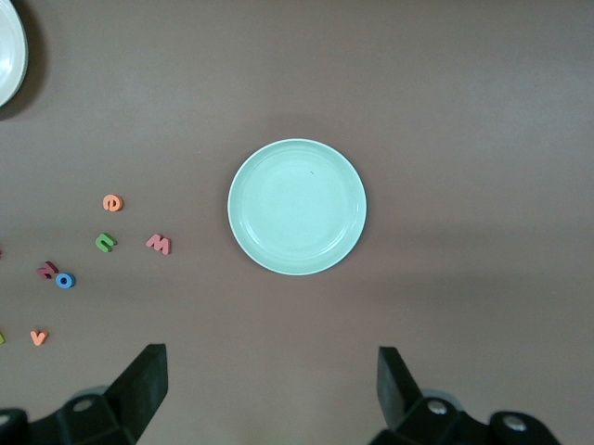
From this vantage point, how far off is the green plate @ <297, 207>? About 21.0 in.
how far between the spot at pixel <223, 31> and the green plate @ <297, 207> About 10.5 in.
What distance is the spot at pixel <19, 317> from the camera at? About 23.0 in.
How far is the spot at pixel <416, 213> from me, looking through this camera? About 21.2 in.
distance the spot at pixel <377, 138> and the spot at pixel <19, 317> About 25.1 in.
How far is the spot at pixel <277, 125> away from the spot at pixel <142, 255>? About 11.4 in.
